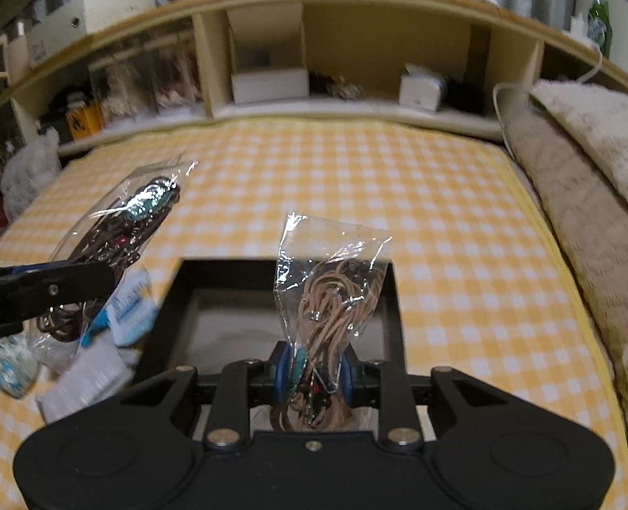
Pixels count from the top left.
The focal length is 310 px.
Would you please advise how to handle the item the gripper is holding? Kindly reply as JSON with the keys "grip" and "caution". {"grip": "Hold it gently but firmly around the middle", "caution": "Avoid tearing the thin wrapping or snagging the contents"}
How far is the yellow checked bed at pixel column 351, row 184 located from the spot at pixel column 249, row 213? (in centimeters) A rough figure will do. Answer in JSON. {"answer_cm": 15}
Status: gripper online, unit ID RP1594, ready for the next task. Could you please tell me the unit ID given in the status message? RP1594
Can you tell how far the yellow checked bed at pixel column 351, row 184 is from the camera? (in centimeters) A rough figure will do. Answer in JSON. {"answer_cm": 44}
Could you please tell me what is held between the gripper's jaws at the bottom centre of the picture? A clear plastic bag of tan cord
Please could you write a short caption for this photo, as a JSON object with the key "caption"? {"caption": "A gripper holds a small bagged item over a checked surface, with shelves behind"}
